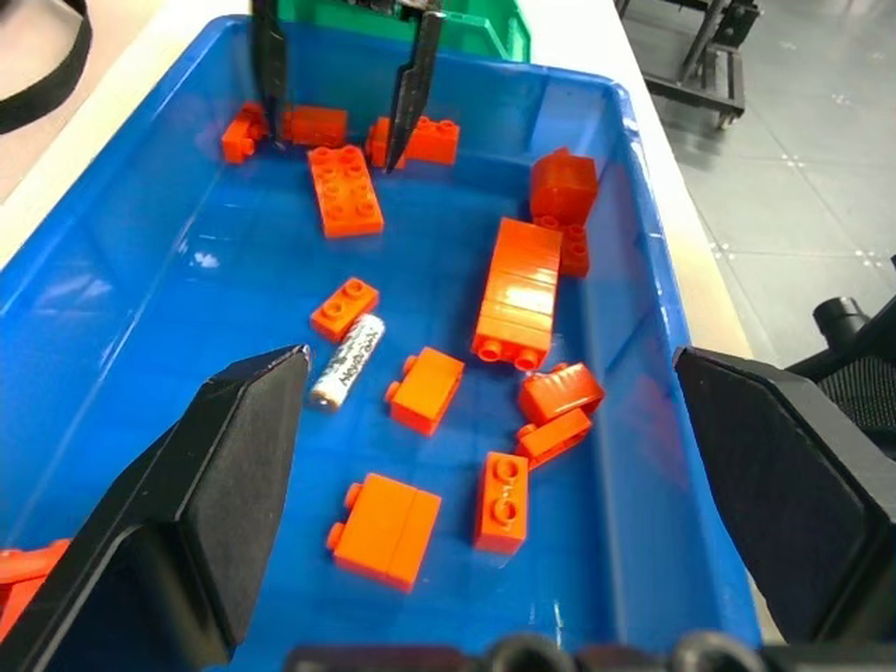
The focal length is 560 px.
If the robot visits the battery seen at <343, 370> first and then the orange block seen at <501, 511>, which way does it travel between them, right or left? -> right
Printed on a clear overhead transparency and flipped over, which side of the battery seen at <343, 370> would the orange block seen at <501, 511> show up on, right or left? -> left
